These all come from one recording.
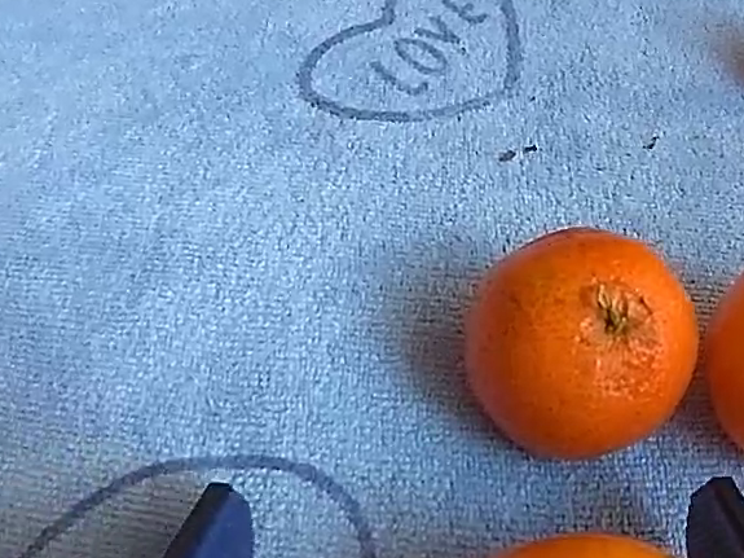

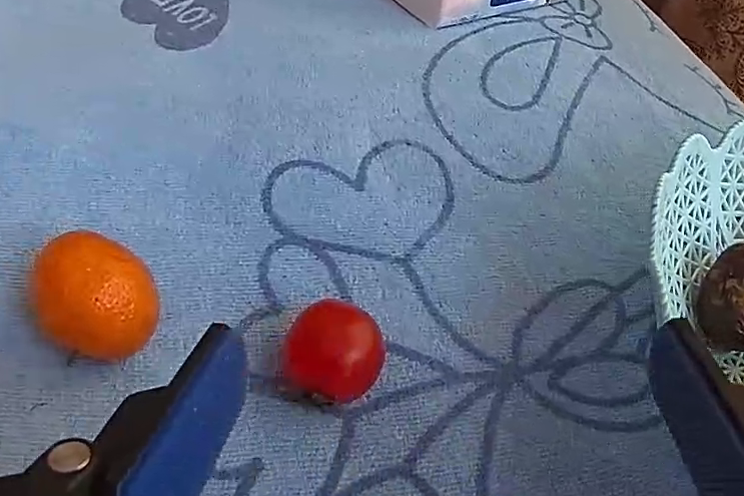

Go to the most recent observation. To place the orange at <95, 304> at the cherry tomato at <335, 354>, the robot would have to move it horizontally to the right in the image.
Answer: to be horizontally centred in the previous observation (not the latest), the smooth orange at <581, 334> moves left.
